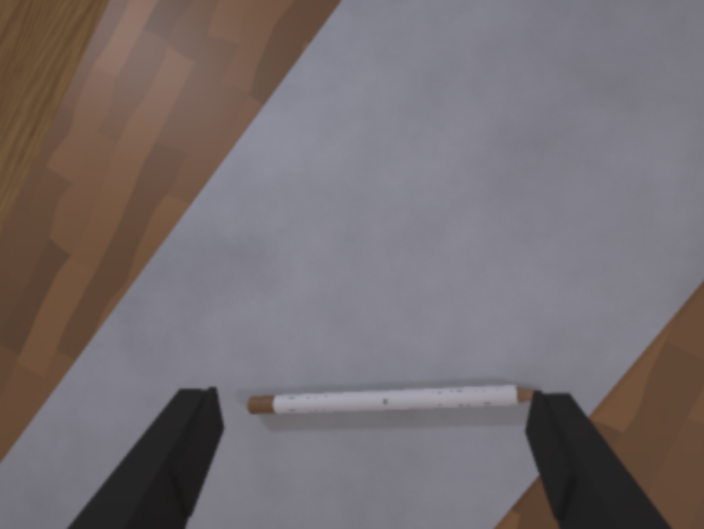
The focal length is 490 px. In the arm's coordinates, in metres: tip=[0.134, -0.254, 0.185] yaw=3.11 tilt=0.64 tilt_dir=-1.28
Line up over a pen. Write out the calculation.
Pen: pixel (391, 399)
Going straight down, the gripper lands at: (429, 376)
Gap right in the image ≈ -0.018 m
Gap up in the image ≈ -0.011 m
Image right, in the arm's axes = (cos(yaw), sin(yaw)) = (cos(3.11), sin(3.11)) = (-1.000, 0.032)
Image up, in the arm's axes = (-sin(yaw), cos(yaw)) = (-0.032, -1.000)
Move = gap right × image right + gap up × image up = -0.018 × (-1.000, 0.032) + (-0.011) × (-0.032, -1.000) = (0.018, 0.010) m
New position = tip + move = (0.134, -0.254) + (0.018, 0.010) = (0.152, -0.244) m
Length of the move = √(0.018² + 0.010²) = 0.021 m
Lined up already (within 0.02 m)? 0.021 ≥ 0.02, so no
